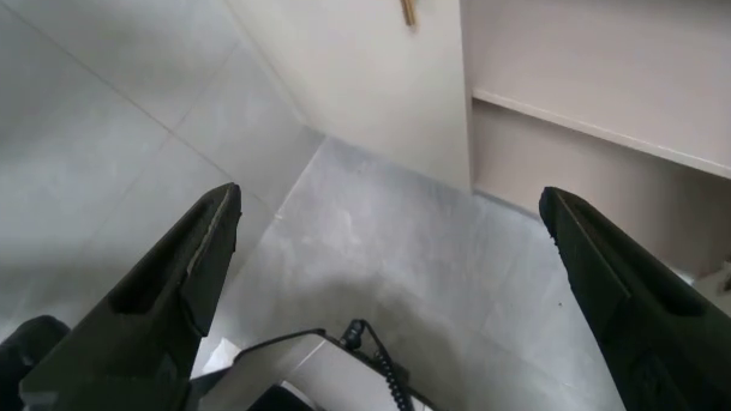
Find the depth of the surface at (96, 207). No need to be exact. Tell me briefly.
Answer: It's 0.63 m away.
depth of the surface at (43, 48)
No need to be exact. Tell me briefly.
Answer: 0.48 m.
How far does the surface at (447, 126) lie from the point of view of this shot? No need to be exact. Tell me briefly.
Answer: I'd say 0.53 m.
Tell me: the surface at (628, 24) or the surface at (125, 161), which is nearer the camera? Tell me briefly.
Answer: It looks like the surface at (628, 24) is nearer.
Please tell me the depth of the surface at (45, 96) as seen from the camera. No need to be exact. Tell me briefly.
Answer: Maybe 0.51 m.
